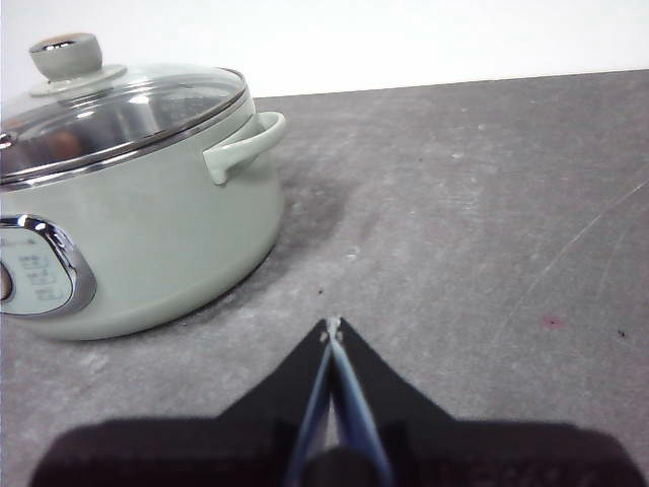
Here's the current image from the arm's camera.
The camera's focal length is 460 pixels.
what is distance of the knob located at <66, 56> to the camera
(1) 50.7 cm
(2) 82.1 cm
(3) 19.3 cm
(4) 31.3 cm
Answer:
4
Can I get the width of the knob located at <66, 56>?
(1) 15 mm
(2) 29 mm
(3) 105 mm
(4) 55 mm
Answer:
2
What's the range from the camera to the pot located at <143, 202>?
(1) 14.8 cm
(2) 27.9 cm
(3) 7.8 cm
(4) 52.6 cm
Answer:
2
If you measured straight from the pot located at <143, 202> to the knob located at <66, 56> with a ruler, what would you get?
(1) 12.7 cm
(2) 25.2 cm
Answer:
1
